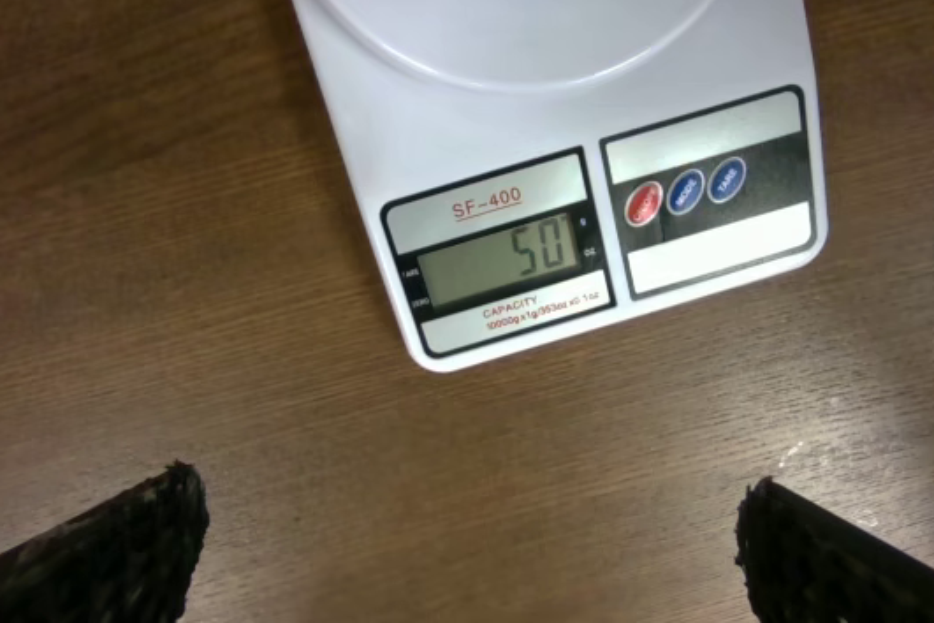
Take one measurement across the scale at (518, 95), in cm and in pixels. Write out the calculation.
Physical span ≈ 15.3 cm
Opposite edges: (353, 187), (810, 51)
Apparent span = √((810 - 353)² + (187 - 51)²) = 477 px
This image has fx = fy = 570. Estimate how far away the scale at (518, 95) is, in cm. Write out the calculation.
Depth = focal length · physical span / apparent span = 570 · 15.3 / 477 = 18.3 cm
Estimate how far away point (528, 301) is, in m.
0.196
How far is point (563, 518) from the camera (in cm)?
22.9
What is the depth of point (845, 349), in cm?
22.3
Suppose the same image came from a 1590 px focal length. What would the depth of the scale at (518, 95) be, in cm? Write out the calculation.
Depth = focal length · physical span / apparent span = 1590 · 15.3 / 477 = 51.0 cm
